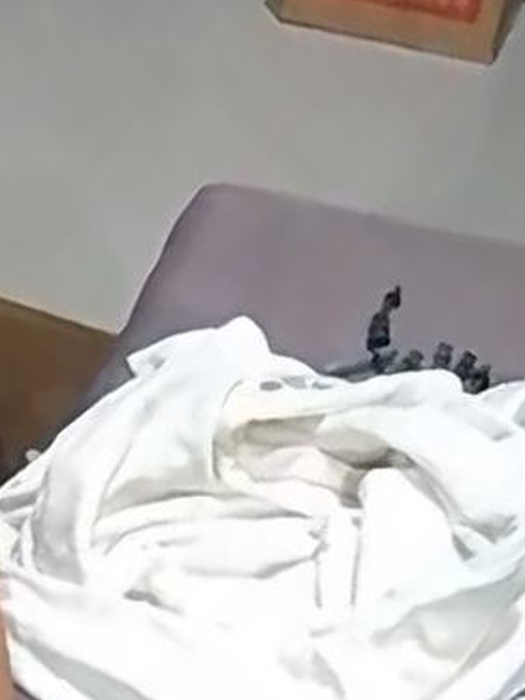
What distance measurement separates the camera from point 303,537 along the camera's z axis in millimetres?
363

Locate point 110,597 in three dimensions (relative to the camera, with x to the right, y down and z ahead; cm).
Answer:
(-4.9, 8.0, 34.8)

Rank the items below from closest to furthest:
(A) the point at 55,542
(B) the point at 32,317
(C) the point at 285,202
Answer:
1. (A) the point at 55,542
2. (C) the point at 285,202
3. (B) the point at 32,317

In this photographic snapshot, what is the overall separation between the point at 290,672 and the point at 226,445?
8.4 cm

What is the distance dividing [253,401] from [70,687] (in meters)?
0.113

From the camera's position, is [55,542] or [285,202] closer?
[55,542]

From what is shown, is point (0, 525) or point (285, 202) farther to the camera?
point (285, 202)

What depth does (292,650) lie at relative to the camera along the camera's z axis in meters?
0.324

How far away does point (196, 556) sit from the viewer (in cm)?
35.8

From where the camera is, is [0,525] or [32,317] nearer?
[0,525]

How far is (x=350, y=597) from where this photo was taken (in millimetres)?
329

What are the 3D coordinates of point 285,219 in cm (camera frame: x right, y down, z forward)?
(1.2, -7.3, 61.9)

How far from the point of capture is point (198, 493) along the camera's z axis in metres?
0.371

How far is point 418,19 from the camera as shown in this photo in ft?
6.279

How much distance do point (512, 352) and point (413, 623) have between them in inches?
10.53

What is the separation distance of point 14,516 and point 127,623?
0.065 meters

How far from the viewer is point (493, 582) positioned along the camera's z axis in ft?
1.025

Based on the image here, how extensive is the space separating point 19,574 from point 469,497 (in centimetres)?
14.9

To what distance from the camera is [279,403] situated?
38.0cm

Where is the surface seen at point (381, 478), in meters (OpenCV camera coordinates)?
(0.038, 0.042, 0.354)

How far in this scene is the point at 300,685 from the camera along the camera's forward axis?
31.7cm

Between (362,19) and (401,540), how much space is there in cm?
180.0

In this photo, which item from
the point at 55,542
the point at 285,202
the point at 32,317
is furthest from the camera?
the point at 32,317
